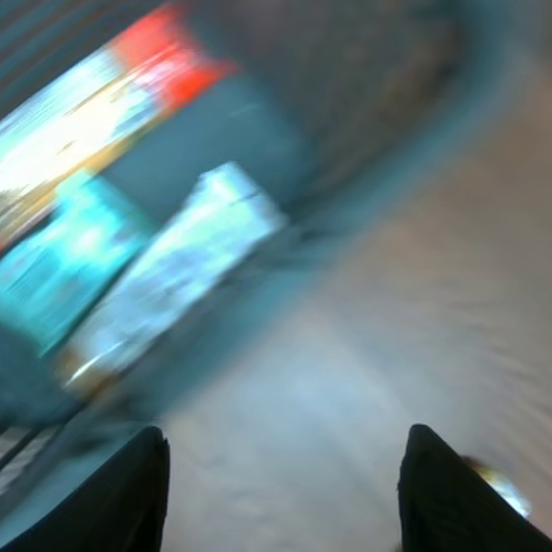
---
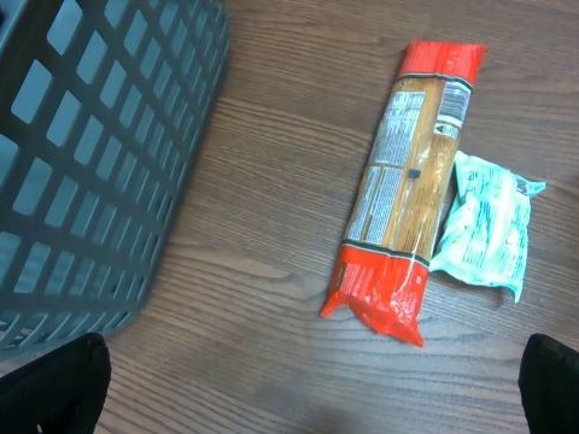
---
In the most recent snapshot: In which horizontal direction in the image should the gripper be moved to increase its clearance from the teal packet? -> Left.
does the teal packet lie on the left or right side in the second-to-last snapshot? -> Left.
